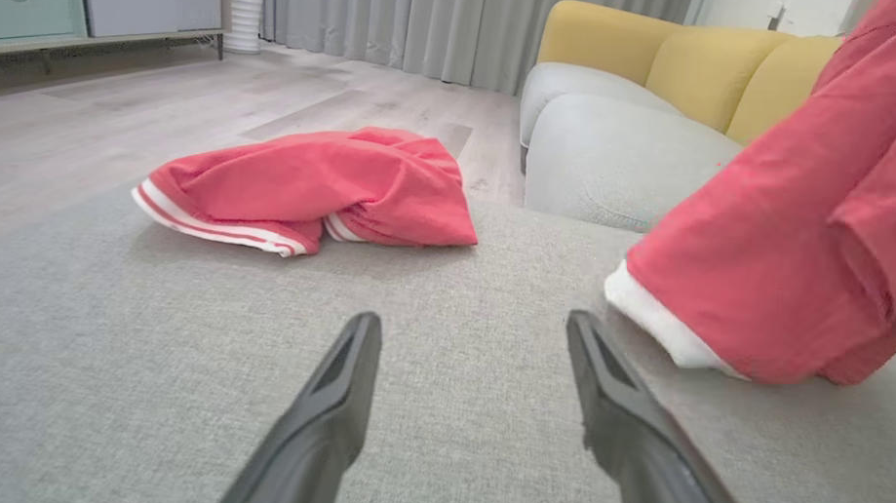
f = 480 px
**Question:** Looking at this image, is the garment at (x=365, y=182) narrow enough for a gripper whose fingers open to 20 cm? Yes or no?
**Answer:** yes

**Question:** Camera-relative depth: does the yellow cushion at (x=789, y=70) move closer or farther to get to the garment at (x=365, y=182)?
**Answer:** closer

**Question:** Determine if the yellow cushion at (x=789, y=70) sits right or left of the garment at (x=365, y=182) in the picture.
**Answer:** right

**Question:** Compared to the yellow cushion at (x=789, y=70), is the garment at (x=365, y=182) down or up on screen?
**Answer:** down

